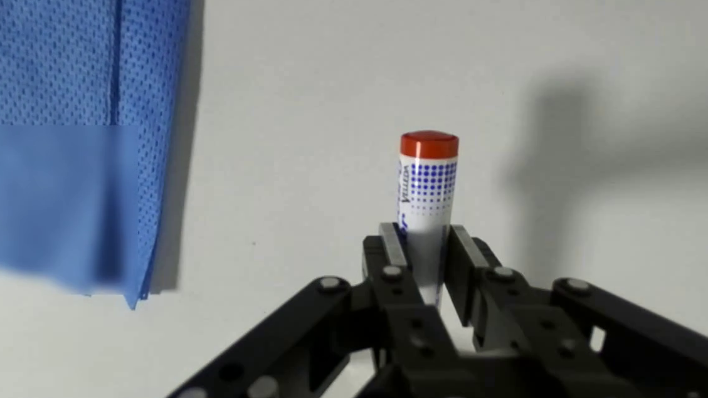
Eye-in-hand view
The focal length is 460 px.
Q1. Along the viewing direction, how far away is the blue cloth, in centimetres? Reply in plain English.
A1. Around 20.4 centimeters.

Q2. What's the distance to the spot at (398, 219) from the camera position, in centimetres? Reply in plain English.
A2. It's 16.7 centimeters away.

